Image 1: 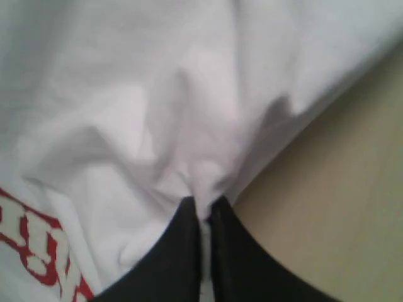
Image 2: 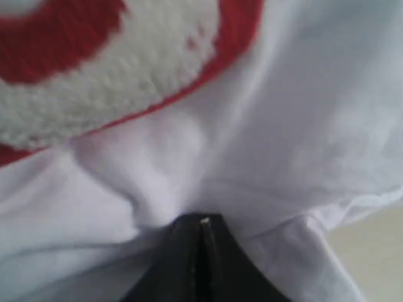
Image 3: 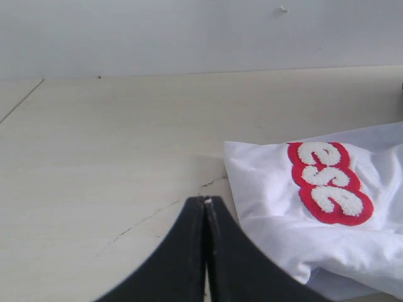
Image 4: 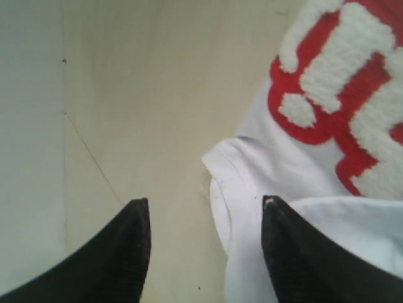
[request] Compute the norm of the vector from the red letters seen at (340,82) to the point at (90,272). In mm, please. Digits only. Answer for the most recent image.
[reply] 117
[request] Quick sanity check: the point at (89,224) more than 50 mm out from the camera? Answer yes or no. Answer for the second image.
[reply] yes
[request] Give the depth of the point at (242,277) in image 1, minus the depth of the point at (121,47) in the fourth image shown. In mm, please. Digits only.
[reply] -296
